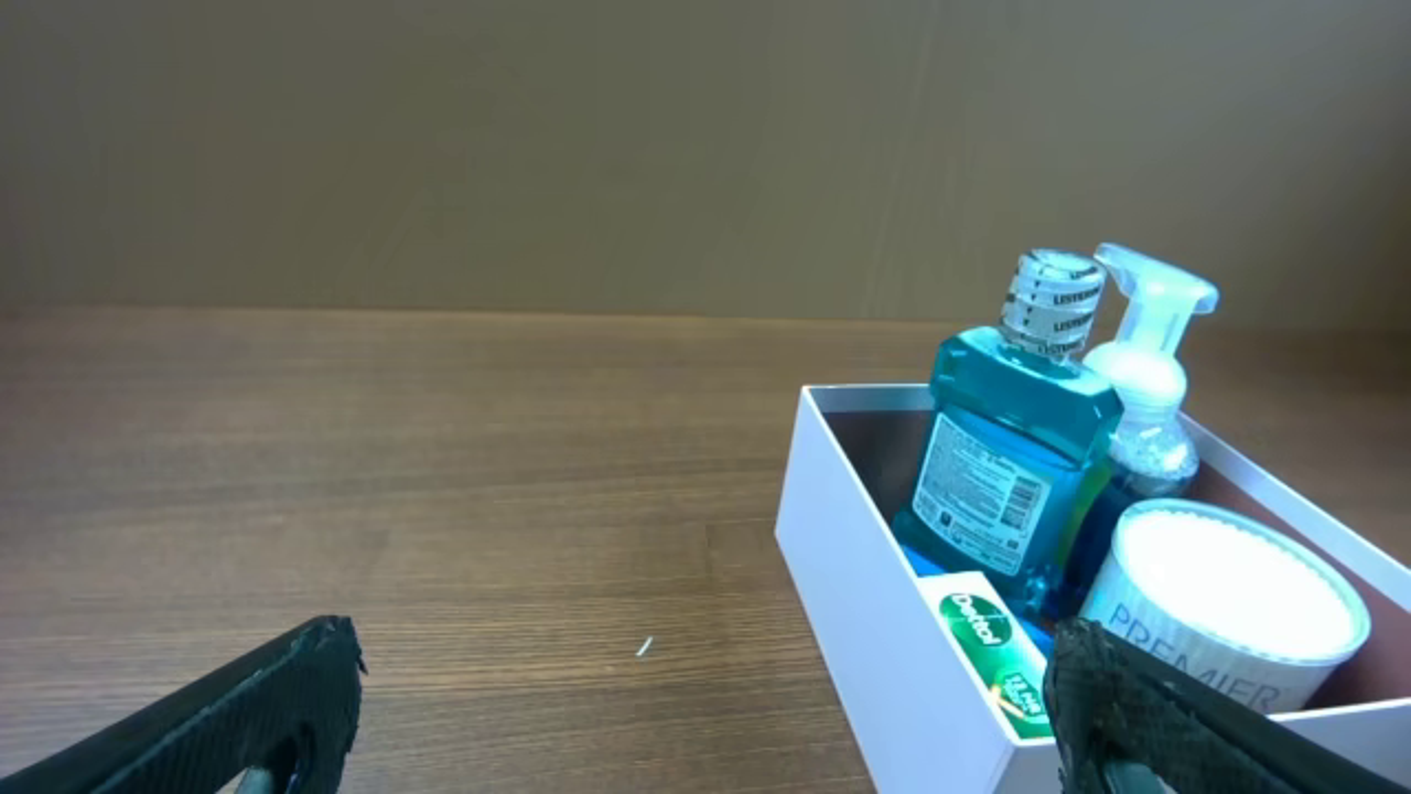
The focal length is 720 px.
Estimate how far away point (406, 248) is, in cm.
56.9
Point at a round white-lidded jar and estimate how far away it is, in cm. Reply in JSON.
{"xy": [1213, 594], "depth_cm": 25.7}
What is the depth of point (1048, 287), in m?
0.27
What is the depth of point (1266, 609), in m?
0.25
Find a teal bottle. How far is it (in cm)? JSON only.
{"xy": [1026, 406], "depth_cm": 28.3}
